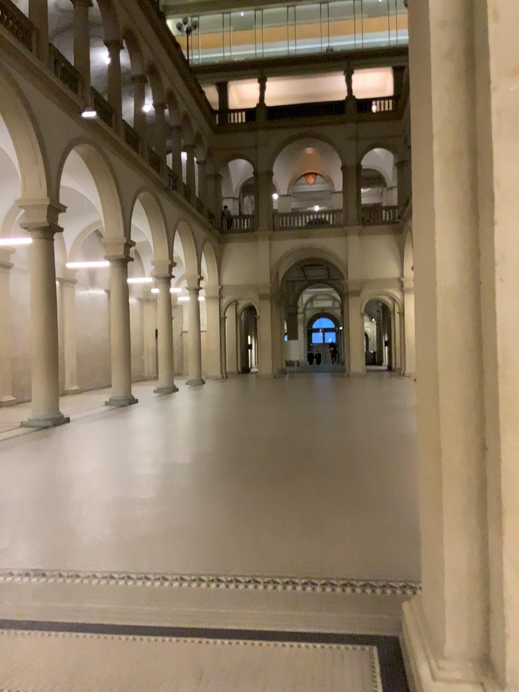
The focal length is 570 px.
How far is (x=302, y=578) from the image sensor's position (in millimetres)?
3838

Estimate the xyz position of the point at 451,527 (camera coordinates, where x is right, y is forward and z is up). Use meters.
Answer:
(0.78, 2.32, -0.76)

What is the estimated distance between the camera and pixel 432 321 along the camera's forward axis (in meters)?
2.42

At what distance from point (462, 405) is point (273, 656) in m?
1.62

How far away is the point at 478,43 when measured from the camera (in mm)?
2141

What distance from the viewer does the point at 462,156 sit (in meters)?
2.27

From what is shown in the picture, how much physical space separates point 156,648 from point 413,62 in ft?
10.4

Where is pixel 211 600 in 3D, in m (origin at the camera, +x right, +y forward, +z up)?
(-0.29, 3.56, -1.62)

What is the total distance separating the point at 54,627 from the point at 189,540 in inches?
57.0

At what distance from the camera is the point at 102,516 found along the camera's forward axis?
4996 mm

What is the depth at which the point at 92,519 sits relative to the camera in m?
4.95

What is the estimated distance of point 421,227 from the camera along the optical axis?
2.40 metres

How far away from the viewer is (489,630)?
2.19 metres

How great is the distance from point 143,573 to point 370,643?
1713 mm

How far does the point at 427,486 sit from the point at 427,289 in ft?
2.78

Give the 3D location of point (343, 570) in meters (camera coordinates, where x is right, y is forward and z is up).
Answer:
(0.59, 3.96, -1.60)

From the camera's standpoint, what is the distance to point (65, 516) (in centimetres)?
497
